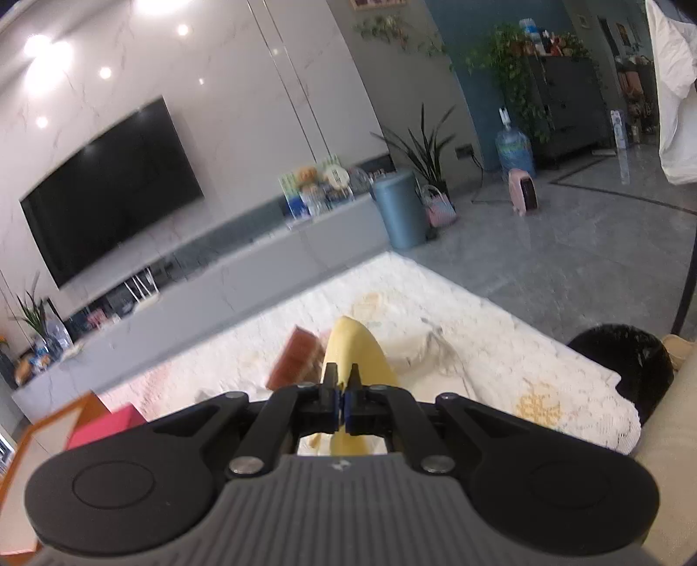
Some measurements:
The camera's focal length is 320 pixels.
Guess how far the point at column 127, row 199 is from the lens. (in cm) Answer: Roughly 142.3cm from the viewpoint.
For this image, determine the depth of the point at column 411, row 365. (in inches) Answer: 11.9in from the camera.
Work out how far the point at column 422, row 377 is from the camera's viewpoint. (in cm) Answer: Approximately 30.8cm.
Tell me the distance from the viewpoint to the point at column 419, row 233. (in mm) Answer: Its depth is about 1611mm.
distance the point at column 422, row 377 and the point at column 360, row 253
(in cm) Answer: Around 149.1cm.
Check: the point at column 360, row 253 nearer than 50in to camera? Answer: nope
